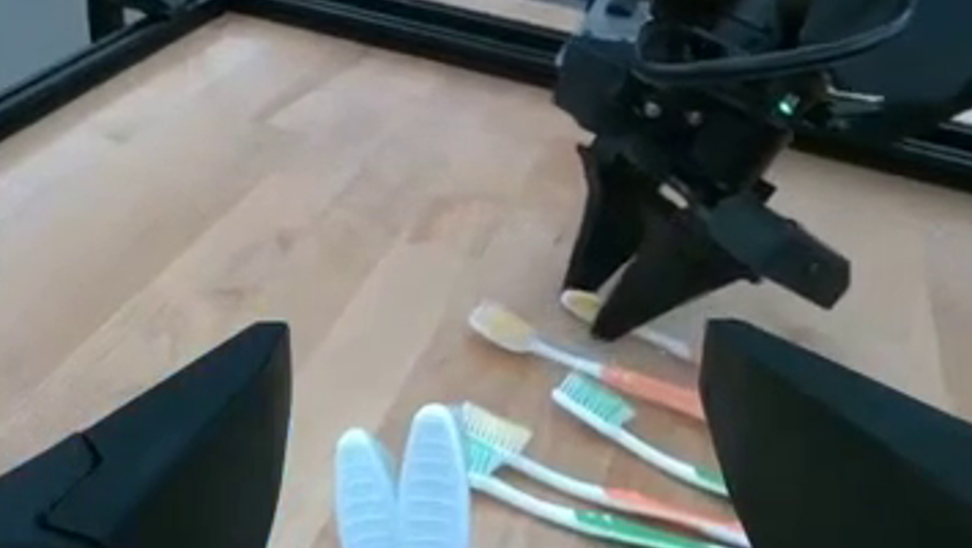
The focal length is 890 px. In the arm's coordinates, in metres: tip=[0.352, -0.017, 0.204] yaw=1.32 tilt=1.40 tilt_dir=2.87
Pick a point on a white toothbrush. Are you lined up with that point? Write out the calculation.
White toothbrush: pixel (436, 483)
Going straight down, the gripper lands: below the image
Offset right in the image ≈ 0.002 m
Offset up in the image ≈ 0.033 m
Image right, in the arm's axes = (cos(yaw), sin(yaw)) = (cos(1.32), sin(1.32)) = (0.248, 0.969)
Image up, in the arm's axes = (-sin(yaw), cos(yaw)) = (-0.969, 0.248)
Move = offset right * image right + offset up * image up = 0.002 * (0.248, 0.969) + 0.033 * (-0.969, 0.248) = (-0.031, 0.010) m
New position = tip + move = (0.352, -0.017) + (-0.031, 0.010) = (0.321, -0.007) m
Distance to move = sqrt((-0.031)^2 + 0.010^2) = 0.033 m
Lined up (within 0.02 m)? 0.033 >= 0.02, so no
